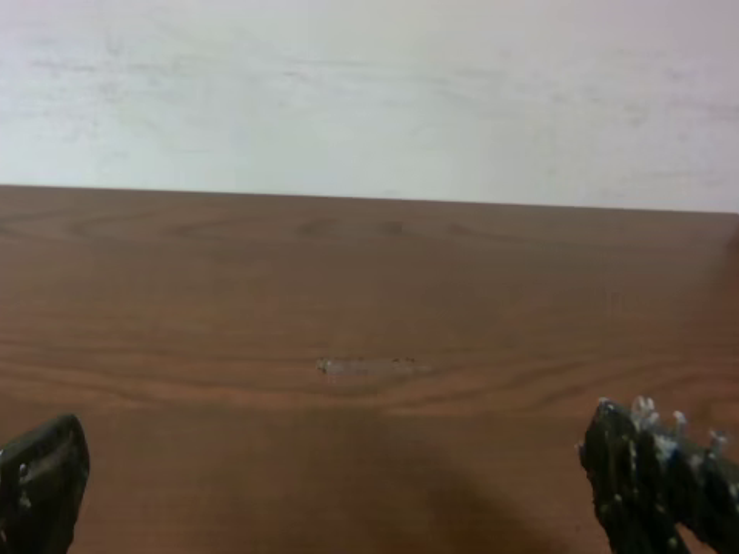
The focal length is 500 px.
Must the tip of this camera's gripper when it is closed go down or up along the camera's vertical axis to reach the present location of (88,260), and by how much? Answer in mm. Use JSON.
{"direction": "up", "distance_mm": 49}

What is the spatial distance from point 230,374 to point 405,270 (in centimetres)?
20.1

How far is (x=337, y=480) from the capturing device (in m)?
0.28

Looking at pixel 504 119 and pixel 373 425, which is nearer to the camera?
pixel 373 425

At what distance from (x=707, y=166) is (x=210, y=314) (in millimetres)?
597

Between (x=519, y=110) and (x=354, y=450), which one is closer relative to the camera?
(x=354, y=450)

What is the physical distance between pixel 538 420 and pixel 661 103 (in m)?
0.44

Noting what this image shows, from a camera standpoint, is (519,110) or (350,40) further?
(519,110)

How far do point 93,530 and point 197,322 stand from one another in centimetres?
16.8

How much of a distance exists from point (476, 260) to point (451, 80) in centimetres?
20.0

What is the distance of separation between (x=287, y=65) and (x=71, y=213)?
278mm

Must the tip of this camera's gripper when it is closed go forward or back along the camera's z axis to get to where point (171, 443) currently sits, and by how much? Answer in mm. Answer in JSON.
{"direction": "forward", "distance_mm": 188}

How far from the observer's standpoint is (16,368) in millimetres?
316

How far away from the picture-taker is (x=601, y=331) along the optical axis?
41.9 cm

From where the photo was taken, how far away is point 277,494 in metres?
0.26

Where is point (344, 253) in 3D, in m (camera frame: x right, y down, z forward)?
(-0.026, -0.023, 0.488)

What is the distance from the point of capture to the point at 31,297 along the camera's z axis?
38.0 centimetres

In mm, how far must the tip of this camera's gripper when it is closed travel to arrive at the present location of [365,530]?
185

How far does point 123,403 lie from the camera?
30.2 centimetres

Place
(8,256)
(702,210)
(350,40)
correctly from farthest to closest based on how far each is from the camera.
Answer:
1. (702,210)
2. (350,40)
3. (8,256)

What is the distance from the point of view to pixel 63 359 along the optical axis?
327mm

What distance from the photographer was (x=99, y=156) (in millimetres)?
545

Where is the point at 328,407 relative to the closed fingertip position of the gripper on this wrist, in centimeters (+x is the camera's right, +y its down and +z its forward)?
(-1.8, 4.9, 22.6)

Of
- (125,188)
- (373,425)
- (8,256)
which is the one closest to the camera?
(373,425)

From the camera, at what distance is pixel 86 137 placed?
1.746ft

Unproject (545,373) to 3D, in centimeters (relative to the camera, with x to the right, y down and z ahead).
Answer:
(12.4, 6.9, 36.8)

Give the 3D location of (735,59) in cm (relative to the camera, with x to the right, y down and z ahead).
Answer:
(38.7, -23.2, 56.5)
